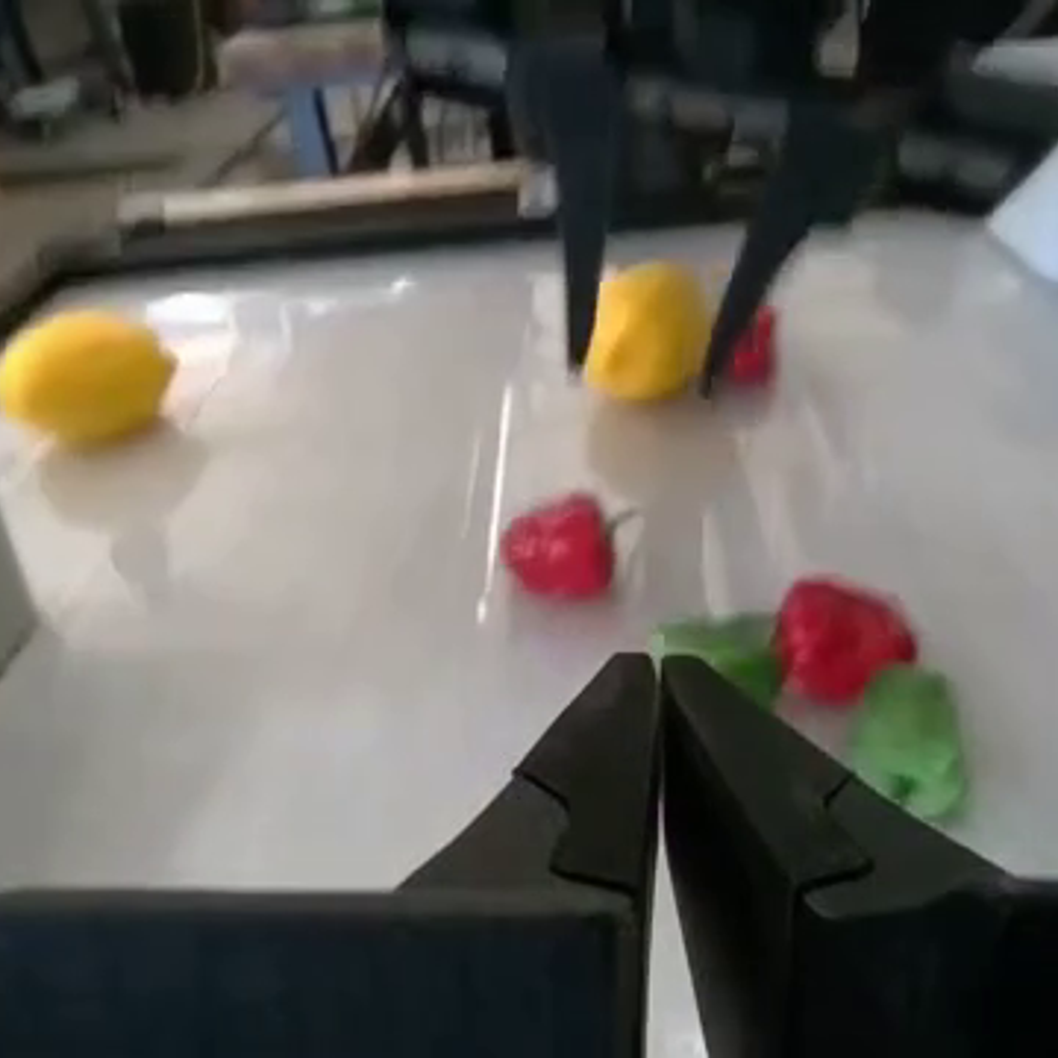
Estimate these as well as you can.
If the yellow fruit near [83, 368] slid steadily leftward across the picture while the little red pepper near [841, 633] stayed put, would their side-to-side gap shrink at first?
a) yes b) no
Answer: b)
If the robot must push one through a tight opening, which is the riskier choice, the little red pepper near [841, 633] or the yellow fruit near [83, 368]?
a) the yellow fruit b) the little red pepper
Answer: a)
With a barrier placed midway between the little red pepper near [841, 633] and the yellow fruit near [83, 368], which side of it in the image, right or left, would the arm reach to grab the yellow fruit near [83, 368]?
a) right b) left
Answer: b)
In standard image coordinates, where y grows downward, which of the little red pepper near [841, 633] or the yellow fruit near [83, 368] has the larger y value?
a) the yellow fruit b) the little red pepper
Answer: b)
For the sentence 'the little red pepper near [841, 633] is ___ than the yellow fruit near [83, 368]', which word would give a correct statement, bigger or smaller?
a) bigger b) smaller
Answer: b)
